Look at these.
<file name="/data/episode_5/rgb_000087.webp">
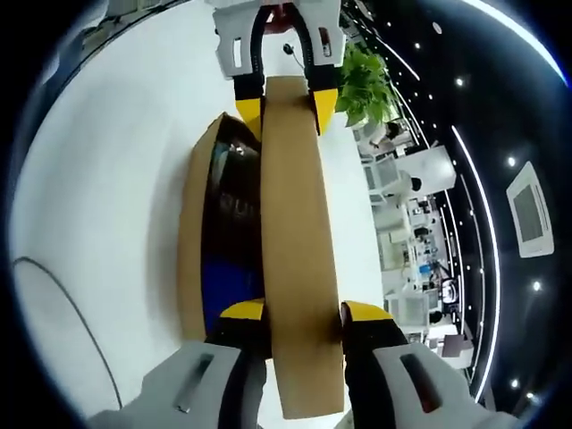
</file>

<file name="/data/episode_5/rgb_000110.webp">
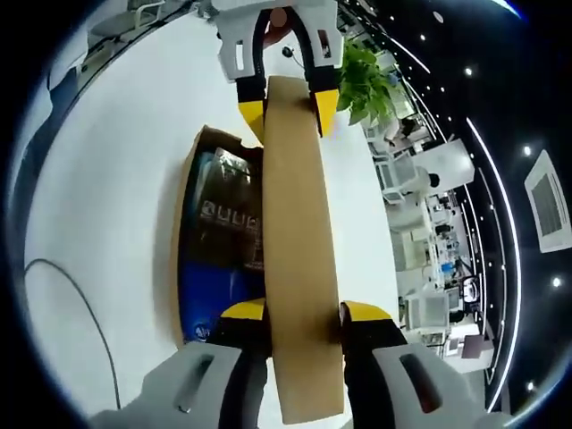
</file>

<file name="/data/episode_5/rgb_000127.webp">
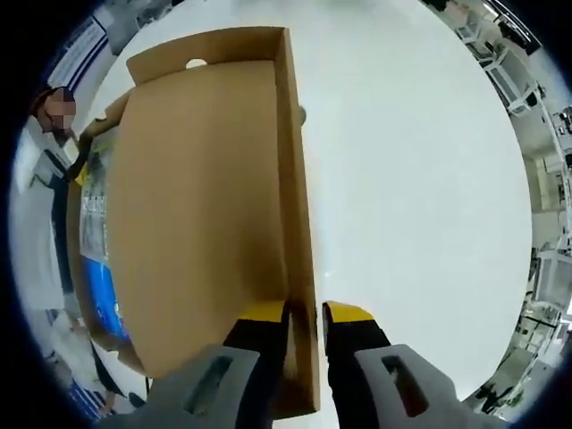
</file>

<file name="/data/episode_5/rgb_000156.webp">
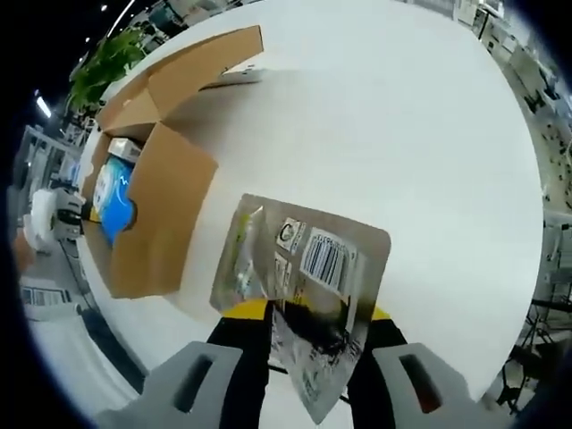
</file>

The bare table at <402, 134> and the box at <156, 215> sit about 23.6 cm from each other.
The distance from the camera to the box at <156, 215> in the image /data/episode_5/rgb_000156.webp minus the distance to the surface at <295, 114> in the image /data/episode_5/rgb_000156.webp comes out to -6.3 cm.
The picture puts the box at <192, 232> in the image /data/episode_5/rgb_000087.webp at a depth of 16.4 cm.
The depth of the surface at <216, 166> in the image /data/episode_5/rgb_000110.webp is 23.3 cm.
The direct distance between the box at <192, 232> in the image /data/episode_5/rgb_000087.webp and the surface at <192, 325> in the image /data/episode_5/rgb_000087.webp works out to 9.5 cm.
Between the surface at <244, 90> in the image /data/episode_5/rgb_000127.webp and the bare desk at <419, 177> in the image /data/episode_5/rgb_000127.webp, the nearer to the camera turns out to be the surface at <244, 90> in the image /data/episode_5/rgb_000127.webp.
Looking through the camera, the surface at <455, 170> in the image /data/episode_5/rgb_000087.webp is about 390.0 cm away.
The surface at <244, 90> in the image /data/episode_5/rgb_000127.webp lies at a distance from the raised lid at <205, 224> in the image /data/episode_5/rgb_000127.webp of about 12.4 cm.
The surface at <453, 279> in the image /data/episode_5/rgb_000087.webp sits 214.7 cm from the camera.
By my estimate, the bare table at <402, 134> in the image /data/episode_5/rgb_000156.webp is 15.6 cm from the camera.
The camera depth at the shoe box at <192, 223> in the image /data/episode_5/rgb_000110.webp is 19.3 cm.
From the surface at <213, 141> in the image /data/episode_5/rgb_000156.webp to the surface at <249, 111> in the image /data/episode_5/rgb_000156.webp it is 5.7 cm.
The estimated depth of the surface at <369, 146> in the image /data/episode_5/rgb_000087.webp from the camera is 251.1 cm.
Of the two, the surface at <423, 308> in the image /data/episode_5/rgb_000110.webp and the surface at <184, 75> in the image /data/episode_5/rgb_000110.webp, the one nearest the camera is the surface at <184, 75> in the image /data/episode_5/rgb_000110.webp.
